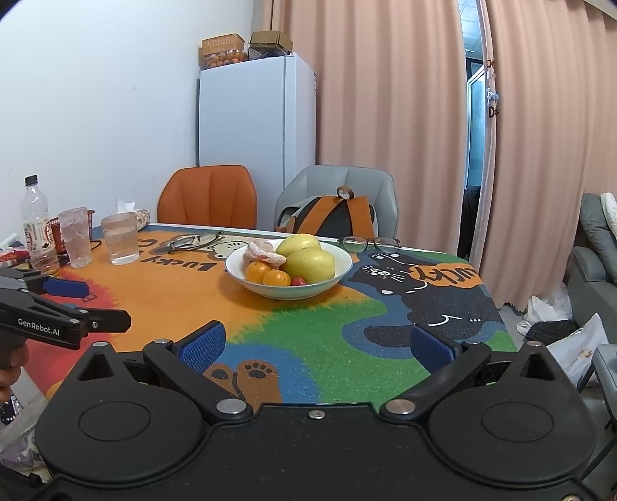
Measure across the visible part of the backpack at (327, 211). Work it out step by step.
Actual size ≈ 34.6 cm
Endpoints: (281, 212), (375, 211)
Size in the image = sqrt((375 - 281)^2 + (212 - 211)^2) = 94 px
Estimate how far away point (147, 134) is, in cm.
103.4
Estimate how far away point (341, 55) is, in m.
1.445
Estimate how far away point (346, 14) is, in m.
1.339
